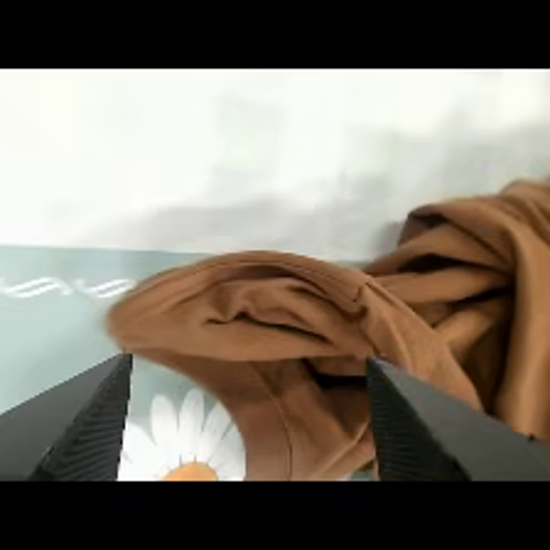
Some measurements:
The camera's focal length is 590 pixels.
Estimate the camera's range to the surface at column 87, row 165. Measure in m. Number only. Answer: 0.266
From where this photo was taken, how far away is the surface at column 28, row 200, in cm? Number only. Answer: 25.7
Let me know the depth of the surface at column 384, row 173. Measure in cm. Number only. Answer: 34.5
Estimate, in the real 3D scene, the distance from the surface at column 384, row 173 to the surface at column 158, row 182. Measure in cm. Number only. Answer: 13.8
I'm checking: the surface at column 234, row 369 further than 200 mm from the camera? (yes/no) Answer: Yes
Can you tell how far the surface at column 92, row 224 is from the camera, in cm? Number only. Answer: 27.2
